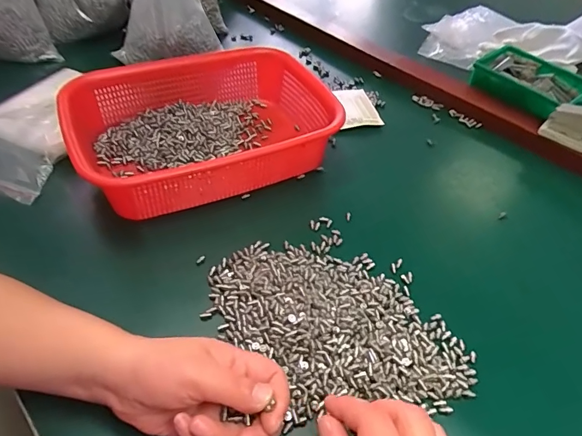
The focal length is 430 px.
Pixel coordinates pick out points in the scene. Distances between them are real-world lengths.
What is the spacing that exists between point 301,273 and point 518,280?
1.221 feet

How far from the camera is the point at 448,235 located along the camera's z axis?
2.001ft

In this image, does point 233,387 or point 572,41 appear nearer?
point 233,387

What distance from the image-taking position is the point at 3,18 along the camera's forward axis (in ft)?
2.049

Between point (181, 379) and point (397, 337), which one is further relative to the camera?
point (397, 337)

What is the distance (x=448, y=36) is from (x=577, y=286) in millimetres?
488

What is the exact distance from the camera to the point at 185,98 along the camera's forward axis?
587 mm

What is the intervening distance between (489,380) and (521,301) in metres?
0.128

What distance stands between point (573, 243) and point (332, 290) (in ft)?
1.263

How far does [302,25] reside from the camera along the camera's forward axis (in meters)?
0.804

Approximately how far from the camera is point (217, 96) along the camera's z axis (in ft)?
1.961

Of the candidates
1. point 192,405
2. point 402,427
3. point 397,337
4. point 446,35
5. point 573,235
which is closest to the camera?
point 402,427

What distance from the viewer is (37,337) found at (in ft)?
0.992

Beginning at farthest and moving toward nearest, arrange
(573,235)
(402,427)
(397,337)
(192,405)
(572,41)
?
1. (572,41)
2. (573,235)
3. (397,337)
4. (192,405)
5. (402,427)

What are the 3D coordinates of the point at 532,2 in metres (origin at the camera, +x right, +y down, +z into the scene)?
(0.729, -0.651, 1.312)

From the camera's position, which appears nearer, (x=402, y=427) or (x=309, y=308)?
(x=402, y=427)

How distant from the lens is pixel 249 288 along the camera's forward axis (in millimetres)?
396

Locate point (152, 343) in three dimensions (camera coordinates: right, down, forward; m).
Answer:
(-0.094, 0.085, 0.294)

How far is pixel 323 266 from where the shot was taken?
0.418 meters

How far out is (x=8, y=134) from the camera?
1.708 ft

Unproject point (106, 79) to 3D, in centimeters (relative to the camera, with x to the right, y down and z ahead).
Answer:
(-21.9, -16.4, 51.5)

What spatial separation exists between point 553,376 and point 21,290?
663 millimetres

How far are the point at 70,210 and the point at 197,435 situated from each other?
298 mm
